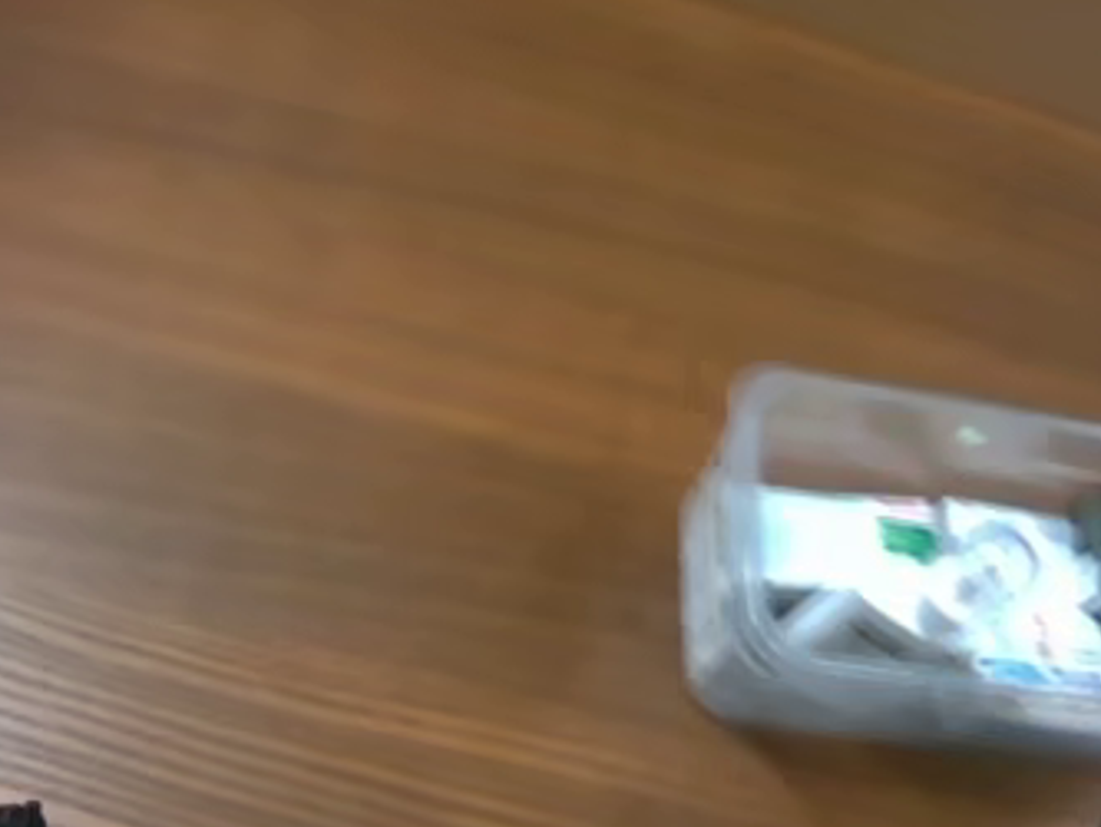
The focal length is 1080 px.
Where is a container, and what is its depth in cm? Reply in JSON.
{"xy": [824, 431], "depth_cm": 48.0}
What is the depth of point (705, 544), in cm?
45.1
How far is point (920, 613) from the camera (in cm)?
48.8
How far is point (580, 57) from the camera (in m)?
0.664
